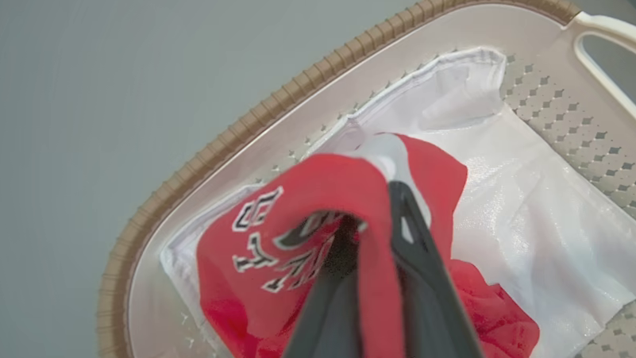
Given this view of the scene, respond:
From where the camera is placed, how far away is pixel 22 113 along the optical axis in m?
0.400

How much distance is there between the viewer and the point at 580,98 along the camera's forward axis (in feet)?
0.736

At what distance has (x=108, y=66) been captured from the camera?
1.326ft

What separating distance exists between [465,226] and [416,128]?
0.085 metres

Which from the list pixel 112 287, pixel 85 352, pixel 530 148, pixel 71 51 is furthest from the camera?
pixel 71 51

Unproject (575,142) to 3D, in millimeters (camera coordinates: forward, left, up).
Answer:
(247, -179, 26)

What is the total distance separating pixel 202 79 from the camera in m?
0.392

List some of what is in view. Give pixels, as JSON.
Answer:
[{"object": "red jersey", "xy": [261, 248]}]

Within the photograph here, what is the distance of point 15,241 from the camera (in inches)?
14.63

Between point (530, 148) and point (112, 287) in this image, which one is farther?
point (530, 148)

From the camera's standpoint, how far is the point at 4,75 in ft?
1.347

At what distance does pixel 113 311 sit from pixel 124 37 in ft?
1.029

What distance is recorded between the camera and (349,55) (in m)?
0.226

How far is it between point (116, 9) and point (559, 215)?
0.453 meters

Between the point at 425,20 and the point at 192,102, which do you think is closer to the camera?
the point at 425,20

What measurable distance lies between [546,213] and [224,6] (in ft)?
1.175

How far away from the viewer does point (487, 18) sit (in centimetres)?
23.1

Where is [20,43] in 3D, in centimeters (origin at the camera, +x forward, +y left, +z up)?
(41.7, 29.3, 13.4)
